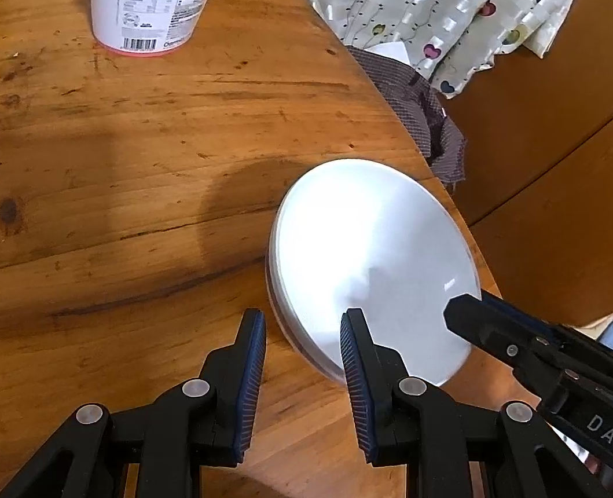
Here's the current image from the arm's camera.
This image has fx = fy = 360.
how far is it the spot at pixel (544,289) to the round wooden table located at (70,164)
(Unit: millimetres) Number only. 1007
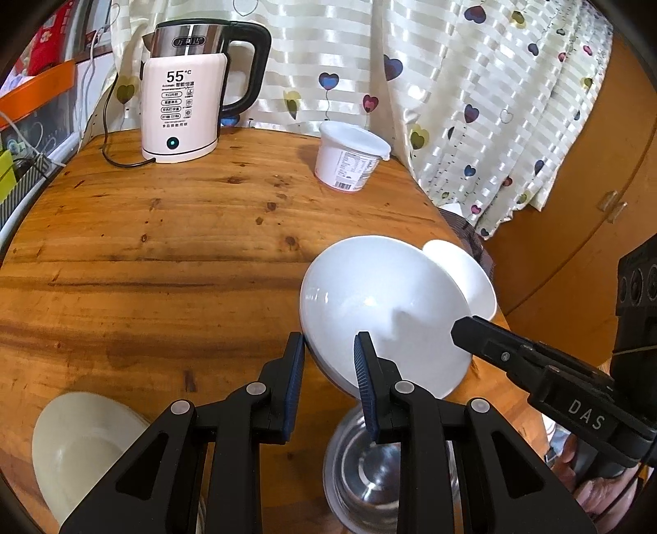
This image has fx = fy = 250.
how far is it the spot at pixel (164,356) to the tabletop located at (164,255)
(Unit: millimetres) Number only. 110
